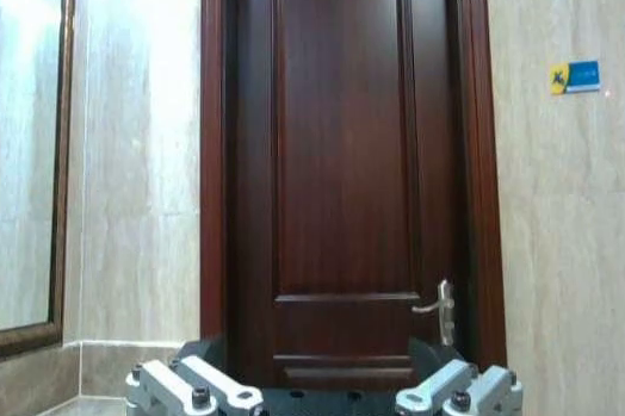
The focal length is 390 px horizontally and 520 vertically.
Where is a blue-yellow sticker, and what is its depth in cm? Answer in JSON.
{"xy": [569, 76], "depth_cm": 103.1}
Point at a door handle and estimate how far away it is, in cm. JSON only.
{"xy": [444, 305], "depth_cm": 108.9}
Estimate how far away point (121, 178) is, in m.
1.162
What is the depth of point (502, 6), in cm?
106.9
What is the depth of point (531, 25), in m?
1.055
